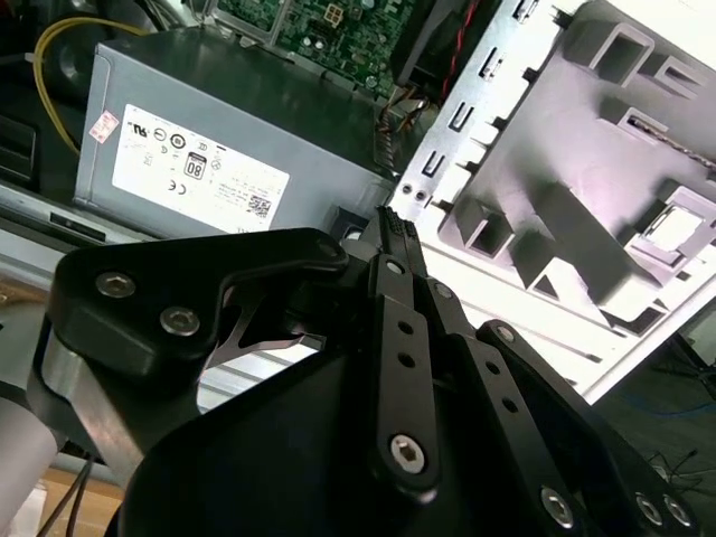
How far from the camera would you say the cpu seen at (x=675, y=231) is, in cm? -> 37
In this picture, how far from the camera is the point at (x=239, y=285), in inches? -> 4
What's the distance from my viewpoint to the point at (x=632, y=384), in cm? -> 164
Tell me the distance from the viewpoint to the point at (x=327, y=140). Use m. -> 0.21
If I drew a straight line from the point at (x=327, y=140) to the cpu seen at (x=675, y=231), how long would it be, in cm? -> 32
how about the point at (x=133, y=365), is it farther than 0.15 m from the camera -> no
